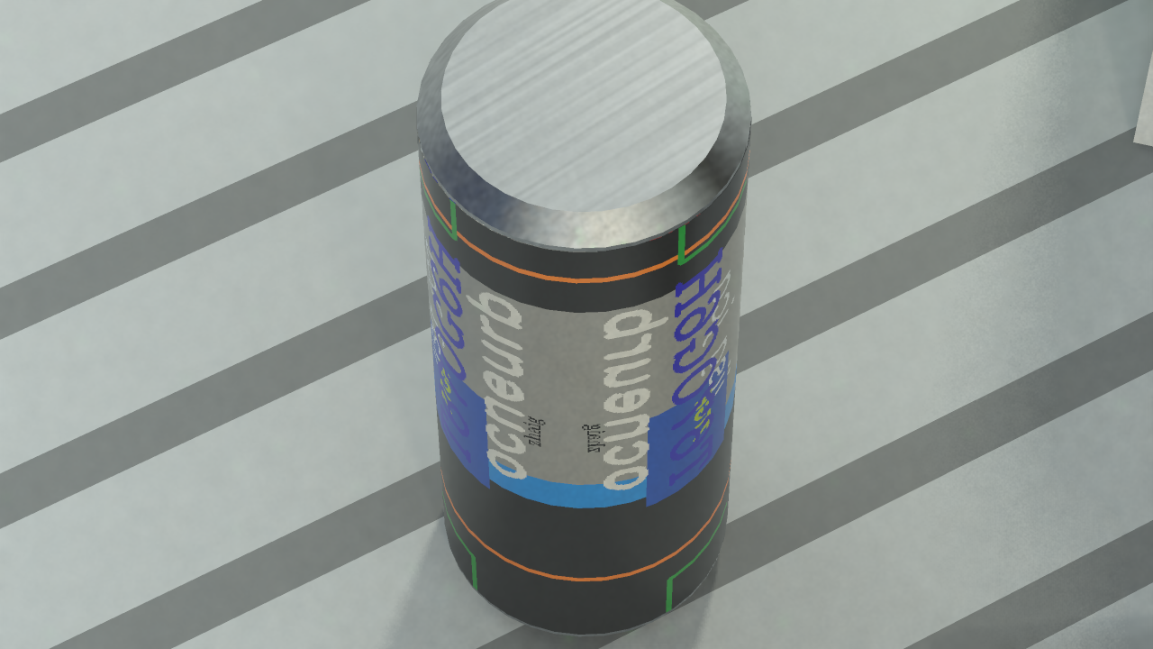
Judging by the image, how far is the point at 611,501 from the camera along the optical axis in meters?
0.615

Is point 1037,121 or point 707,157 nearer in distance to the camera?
point 707,157

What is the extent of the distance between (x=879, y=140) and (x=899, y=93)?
0.013 metres

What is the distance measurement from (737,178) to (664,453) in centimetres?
6.6

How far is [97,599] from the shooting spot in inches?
26.18

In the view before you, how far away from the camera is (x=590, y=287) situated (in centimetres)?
55.9

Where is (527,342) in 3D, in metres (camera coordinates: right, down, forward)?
(-0.008, 0.003, 0.575)

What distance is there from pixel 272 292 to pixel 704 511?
4.40 inches

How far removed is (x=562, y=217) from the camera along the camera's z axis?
1.803 ft

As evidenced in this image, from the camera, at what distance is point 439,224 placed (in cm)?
56.8

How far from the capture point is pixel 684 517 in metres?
0.632

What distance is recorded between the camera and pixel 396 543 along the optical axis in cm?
67.1

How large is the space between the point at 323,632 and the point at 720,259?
0.131 metres

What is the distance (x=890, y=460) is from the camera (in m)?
0.681

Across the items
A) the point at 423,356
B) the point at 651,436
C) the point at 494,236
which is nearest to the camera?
the point at 494,236

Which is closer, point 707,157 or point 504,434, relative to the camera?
point 707,157

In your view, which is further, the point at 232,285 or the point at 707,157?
the point at 232,285

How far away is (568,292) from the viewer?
22.07 inches

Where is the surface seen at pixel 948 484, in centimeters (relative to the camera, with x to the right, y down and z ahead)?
(7.1, 3.0, 67.8)

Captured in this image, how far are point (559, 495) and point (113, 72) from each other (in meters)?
0.171

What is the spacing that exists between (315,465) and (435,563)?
32 mm

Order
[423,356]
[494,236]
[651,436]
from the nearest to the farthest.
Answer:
[494,236], [651,436], [423,356]

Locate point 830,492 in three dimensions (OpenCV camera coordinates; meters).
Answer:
(0.048, 0.032, 0.677)
